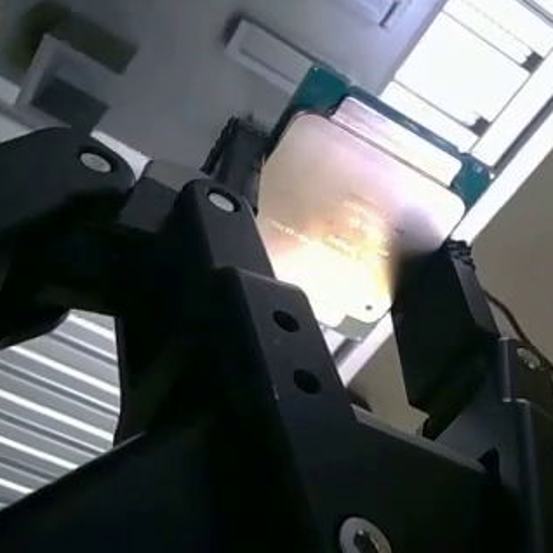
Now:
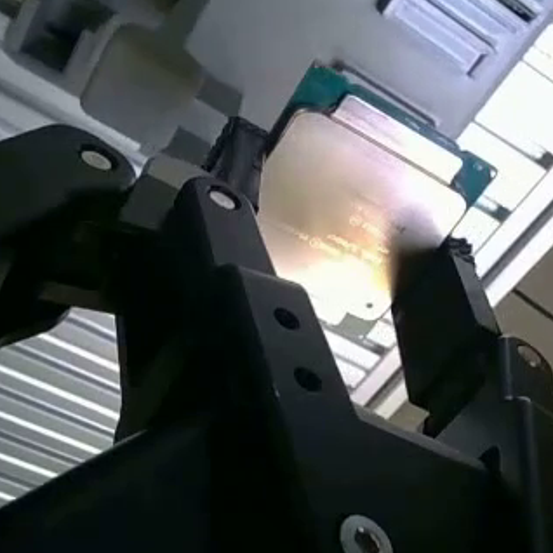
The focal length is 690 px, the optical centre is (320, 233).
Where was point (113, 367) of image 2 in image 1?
[24, 353]
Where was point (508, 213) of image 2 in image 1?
hidden
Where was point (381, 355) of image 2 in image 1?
hidden
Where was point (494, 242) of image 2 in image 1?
hidden
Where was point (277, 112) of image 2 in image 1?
[176, 69]
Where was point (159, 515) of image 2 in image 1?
on the gripper
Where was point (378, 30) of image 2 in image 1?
out of view
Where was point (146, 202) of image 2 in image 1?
on the gripper
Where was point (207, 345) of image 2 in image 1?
on the gripper
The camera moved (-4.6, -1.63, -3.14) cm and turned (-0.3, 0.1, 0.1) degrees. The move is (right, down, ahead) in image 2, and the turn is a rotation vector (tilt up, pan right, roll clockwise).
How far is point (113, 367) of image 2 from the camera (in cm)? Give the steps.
In image 1: (24, 353)
Lens distortion: small
With the camera's turn undone = (24, 353) rotated by (0.3, -0.1, -0.1) degrees = (23, 350)
Disparity in x = 23 - 113 = -90 px
Pixels from centre = 23 - 320 = -297 px
Depth = (focal length * move right - pixels from centre * move ahead) / disparity = (690 * (-4.6) - (-297) * (-3.14)) / (-90) = (-3174 - 932.58) / (-90) = -4106.58 / (-90) = 45.6 cm
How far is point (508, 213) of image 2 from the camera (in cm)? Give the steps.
In image 1: hidden, so can't triangulate
Depth ≈ 39.7 cm
